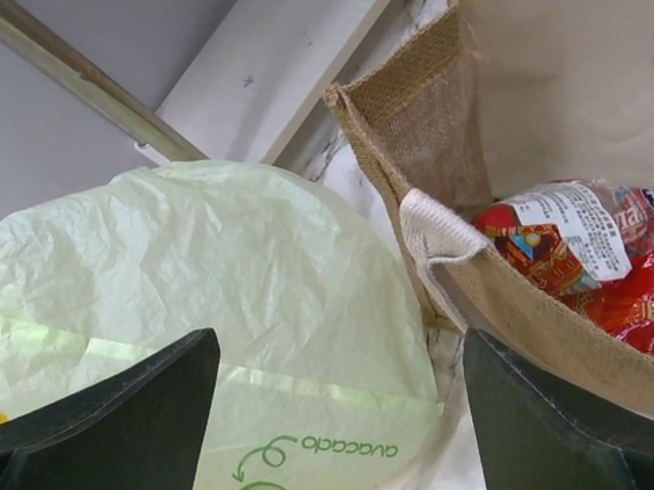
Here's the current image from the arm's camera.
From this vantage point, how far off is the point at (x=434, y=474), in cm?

39.7 centimetres.

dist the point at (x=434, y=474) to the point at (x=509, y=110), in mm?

279 millimetres.

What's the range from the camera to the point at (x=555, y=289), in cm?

28.1 centimetres.

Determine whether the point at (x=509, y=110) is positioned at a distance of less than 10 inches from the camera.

Nope.

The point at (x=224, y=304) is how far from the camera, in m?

0.333 metres.

